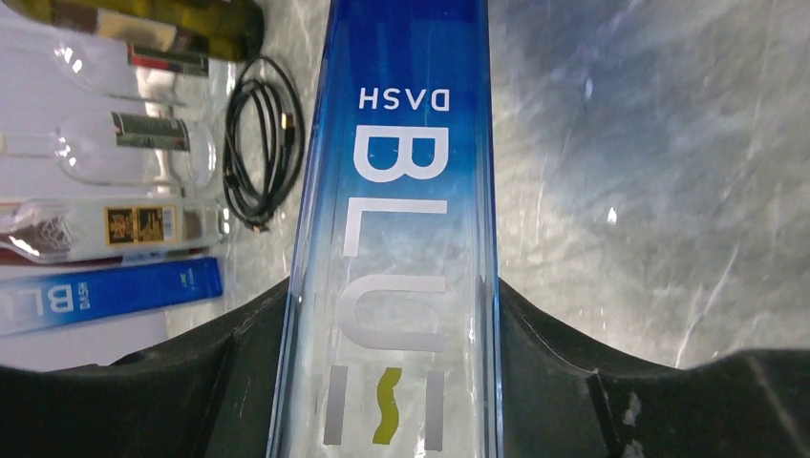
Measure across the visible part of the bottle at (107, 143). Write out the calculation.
True size ≈ 8.6 cm
Edges: (106, 184), (109, 113)
Size in the image = √((109 − 106)² + (184 − 113)²) = 71 px
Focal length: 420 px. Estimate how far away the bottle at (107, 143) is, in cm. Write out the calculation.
Depth = focal length × true size ÷ size in the image = 420 × 8.6 ÷ 71 = 50.9 cm
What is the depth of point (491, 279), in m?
0.113
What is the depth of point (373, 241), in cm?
11.8
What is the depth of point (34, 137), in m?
0.456
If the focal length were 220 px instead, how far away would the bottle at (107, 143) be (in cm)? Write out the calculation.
Depth = focal length × true size ÷ size in the image = 220 × 8.6 ÷ 71 = 26.6 cm
